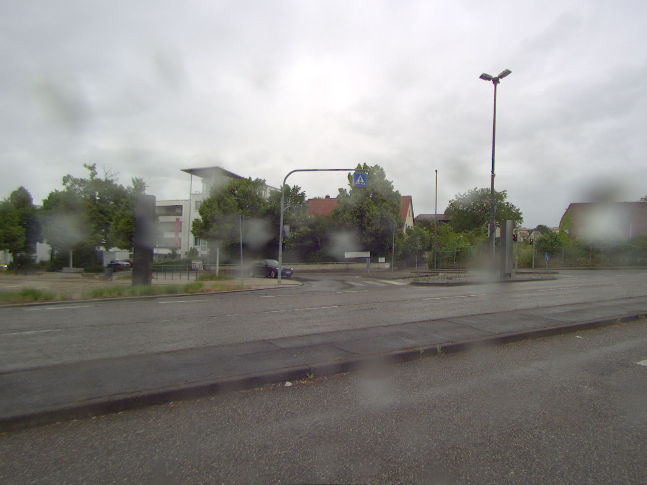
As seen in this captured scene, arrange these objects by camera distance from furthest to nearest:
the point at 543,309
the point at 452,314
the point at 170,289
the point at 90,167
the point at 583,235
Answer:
the point at 90,167, the point at 583,235, the point at 170,289, the point at 543,309, the point at 452,314

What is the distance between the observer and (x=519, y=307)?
8635 mm

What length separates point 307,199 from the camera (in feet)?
226

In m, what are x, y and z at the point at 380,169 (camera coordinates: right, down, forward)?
(6.25, -7.71, 43.33)

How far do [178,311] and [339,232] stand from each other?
38.6 meters

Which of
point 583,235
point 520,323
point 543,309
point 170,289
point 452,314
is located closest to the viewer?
point 520,323

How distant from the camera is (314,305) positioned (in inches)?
393

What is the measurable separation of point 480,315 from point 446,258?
36.6m

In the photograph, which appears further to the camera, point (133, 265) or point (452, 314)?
point (133, 265)

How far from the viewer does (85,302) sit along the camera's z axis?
10.6 metres

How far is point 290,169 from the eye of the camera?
2340 cm

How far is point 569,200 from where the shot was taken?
2826 inches

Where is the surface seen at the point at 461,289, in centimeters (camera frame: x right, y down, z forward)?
(494, 161, 1416)

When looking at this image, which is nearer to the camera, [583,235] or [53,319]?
[53,319]

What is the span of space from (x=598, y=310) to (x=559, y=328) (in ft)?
7.09

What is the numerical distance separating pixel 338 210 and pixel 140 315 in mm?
35545

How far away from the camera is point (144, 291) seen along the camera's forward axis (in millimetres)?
12950

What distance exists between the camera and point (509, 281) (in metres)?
17.1

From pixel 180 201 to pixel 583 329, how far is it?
78.2 meters

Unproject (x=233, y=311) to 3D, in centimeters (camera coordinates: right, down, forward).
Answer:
(-200, 148, 890)

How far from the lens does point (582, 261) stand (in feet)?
124

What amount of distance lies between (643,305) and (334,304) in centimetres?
728

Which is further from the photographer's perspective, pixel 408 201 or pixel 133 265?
pixel 408 201
